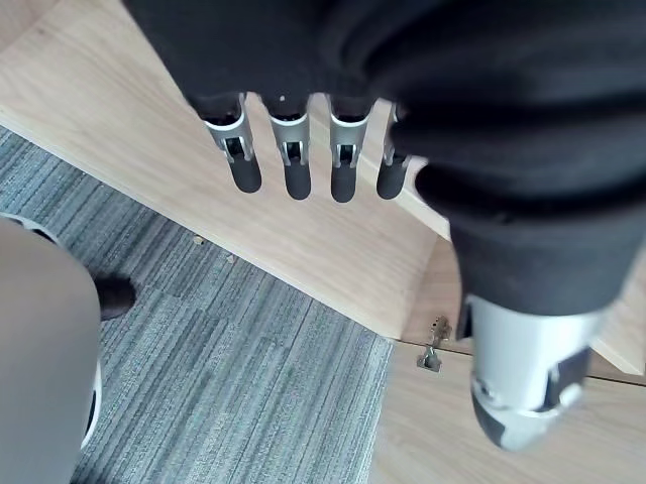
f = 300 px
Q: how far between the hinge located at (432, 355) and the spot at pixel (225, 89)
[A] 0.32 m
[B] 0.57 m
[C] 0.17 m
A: B
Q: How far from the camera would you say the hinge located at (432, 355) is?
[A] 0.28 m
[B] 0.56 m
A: B
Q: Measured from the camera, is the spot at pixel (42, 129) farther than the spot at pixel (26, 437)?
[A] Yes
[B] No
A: A
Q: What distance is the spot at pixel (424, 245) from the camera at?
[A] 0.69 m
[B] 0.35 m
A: A
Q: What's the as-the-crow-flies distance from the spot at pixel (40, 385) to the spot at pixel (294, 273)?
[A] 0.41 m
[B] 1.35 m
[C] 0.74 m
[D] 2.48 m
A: A
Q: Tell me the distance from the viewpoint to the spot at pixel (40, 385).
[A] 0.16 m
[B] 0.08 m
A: A
